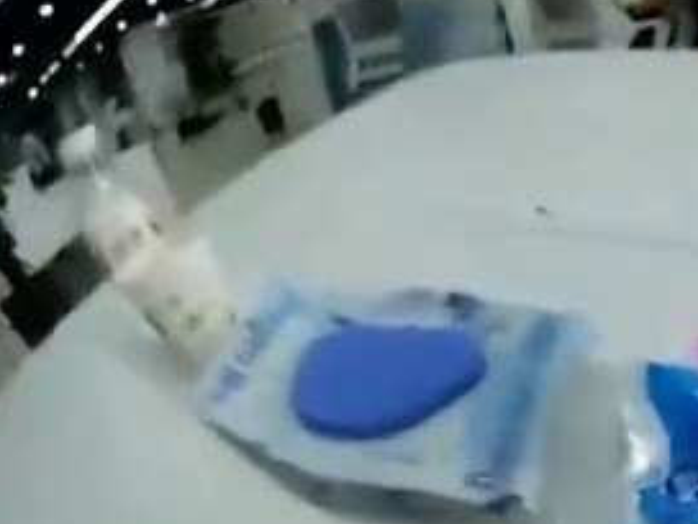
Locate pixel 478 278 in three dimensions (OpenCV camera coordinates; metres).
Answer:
(0.077, 0.010, 0.319)

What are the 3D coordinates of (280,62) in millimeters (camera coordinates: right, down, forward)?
(-689, -1760, 4618)

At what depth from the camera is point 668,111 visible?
47.2 centimetres

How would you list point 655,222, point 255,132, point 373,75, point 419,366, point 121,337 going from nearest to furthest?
point 419,366, point 655,222, point 121,337, point 373,75, point 255,132

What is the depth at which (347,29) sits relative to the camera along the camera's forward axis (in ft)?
9.292

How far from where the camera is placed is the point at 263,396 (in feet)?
0.963

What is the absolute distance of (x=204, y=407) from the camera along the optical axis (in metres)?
0.299

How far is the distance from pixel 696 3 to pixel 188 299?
8.118 feet

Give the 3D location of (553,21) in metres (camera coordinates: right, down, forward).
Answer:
(0.824, -1.137, 2.205)

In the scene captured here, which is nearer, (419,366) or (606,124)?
(419,366)

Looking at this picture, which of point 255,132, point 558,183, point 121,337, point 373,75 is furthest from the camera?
point 255,132

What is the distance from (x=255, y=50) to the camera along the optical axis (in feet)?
16.336

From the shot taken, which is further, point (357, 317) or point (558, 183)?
point (558, 183)

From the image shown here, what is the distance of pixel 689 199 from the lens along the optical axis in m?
0.316

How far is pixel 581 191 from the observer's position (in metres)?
0.372

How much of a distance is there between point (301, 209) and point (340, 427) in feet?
1.115

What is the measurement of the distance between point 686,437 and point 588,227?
20.4 cm

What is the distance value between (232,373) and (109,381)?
167mm

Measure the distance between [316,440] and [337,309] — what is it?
0.339 feet

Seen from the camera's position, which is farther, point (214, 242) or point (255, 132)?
point (255, 132)

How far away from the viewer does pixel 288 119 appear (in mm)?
4880

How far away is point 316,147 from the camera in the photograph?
75.0 cm

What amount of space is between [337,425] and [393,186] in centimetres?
30.8
